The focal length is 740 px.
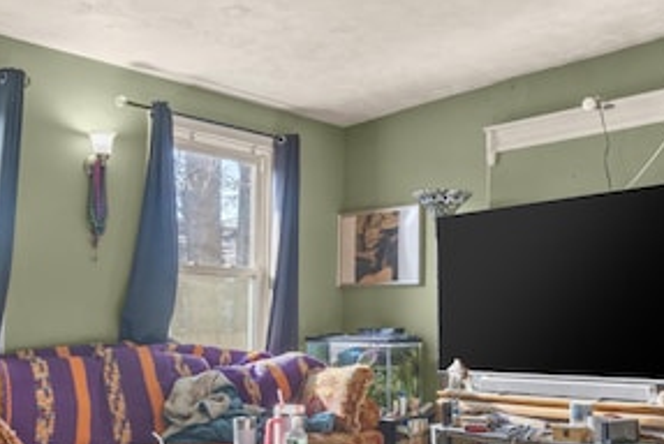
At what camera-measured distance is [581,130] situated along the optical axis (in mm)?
4073

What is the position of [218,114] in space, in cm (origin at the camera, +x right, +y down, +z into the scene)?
(-70, -66, 488)

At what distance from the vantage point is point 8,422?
3406 mm

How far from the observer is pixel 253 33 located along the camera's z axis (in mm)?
3901

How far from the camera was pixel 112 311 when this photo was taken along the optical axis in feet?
14.0

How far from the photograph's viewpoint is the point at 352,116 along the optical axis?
5378mm

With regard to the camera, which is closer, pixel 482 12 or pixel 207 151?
pixel 482 12

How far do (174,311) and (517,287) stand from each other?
2.09 m

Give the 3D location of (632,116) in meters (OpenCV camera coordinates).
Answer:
(1.57, -0.54, 3.87)

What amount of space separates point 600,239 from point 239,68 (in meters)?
2.25

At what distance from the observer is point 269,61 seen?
4.29 metres

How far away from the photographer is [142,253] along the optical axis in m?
4.30

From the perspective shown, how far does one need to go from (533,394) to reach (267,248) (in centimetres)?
215

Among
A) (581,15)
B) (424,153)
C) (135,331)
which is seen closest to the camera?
(581,15)

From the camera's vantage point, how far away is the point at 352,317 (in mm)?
5338

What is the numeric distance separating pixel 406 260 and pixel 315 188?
0.89 meters

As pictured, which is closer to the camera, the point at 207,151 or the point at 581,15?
the point at 581,15

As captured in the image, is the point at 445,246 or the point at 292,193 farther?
the point at 292,193

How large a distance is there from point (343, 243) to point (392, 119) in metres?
0.94

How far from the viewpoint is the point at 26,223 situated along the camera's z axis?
4.00 m

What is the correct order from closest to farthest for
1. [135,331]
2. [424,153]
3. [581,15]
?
[581,15] < [135,331] < [424,153]

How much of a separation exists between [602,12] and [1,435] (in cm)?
323

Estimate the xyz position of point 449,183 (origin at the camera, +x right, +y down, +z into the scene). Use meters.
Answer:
(0.77, -0.23, 4.81)
